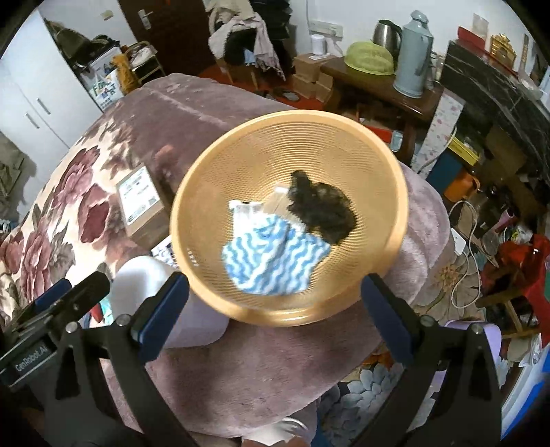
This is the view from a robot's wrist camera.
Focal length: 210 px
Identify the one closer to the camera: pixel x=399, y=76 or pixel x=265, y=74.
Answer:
pixel x=399, y=76
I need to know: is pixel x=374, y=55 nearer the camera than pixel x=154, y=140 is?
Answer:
no
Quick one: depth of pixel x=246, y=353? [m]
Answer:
roughly 0.243 m
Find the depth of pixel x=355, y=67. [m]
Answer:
roughly 0.715 m
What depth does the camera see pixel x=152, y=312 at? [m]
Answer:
roughly 0.073 m
